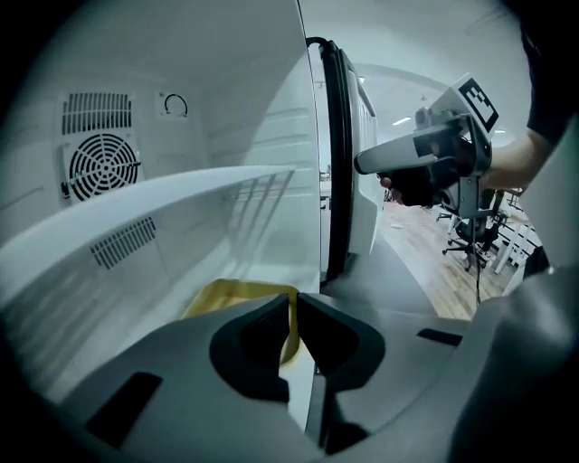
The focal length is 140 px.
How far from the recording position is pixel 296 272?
29.2 centimetres

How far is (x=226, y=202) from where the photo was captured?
252 millimetres

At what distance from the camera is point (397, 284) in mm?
285

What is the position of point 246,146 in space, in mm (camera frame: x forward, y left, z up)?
(202, 74, 140)

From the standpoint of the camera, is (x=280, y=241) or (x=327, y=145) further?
(x=280, y=241)

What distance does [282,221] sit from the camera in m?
0.252

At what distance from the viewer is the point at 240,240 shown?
29.0 centimetres

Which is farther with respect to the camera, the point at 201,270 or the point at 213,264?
the point at 213,264

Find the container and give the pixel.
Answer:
[227,296]

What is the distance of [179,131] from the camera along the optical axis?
0.510ft

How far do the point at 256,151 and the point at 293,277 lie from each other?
0.829ft

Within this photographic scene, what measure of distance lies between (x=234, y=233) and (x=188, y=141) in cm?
20.0

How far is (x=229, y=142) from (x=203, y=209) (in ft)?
0.427

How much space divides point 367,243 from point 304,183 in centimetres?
18.9

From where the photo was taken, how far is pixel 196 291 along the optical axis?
21.1 cm

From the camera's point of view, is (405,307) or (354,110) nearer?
(354,110)

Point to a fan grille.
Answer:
[102,166]

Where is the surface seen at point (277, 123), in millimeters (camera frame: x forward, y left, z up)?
(179, 21, 166)

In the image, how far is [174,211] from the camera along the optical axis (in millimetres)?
176
